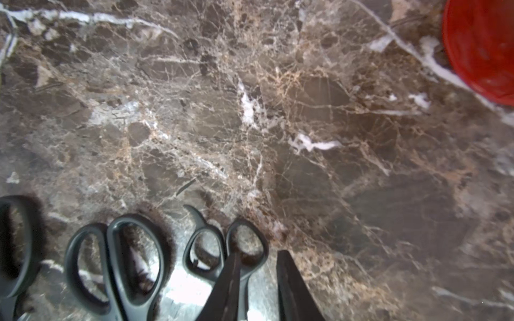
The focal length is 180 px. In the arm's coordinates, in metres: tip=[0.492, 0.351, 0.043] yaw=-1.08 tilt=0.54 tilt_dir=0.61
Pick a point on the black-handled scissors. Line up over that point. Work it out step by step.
Black-handled scissors: at (129, 305)
Where the gripper would land: (265, 247)
Error right in the picture ≈ -0.089 m
Error up in the picture ≈ -0.037 m
Picture right, in the arm's axes = (cos(yaw), sin(yaw)) = (cos(-1.08), sin(-1.08)) = (0.471, -0.882)
Picture up, in the arm's axes = (-sin(yaw), cos(yaw)) = (0.882, 0.471)
Move = error right × picture right + error up × picture up = -0.089 × (0.471, -0.882) + (-0.037) × (0.882, 0.471) = (-0.075, 0.061) m
Target = tip + move = (0.492, 0.351) + (-0.075, 0.061) = (0.417, 0.412) m
Length of the move = √((-0.075)² + 0.061²) = 0.097 m
Already lined up (within 0.02 m)? 0.097 ≥ 0.02, so no
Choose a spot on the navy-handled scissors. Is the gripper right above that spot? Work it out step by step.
Navy-handled scissors: at (209, 275)
Where the gripper would land: (265, 247)
Error right in the picture ≈ -0.037 m
Error up in the picture ≈ -0.018 m
Picture right, in the arm's axes = (cos(yaw), sin(yaw)) = (cos(-1.08), sin(-1.08)) = (0.471, -0.882)
Picture up, in the arm's axes = (-sin(yaw), cos(yaw)) = (0.882, 0.471)
Move = error right × picture right + error up × picture up = -0.037 × (0.471, -0.882) + (-0.018) × (0.882, 0.471) = (-0.033, 0.024) m
Target = tip + move = (0.492, 0.351) + (-0.033, 0.024) = (0.459, 0.375) m
Length of the move = √((-0.033)² + 0.024²) = 0.041 m
Lined up (within 0.02 m)? 0.041 ≥ 0.02, so no
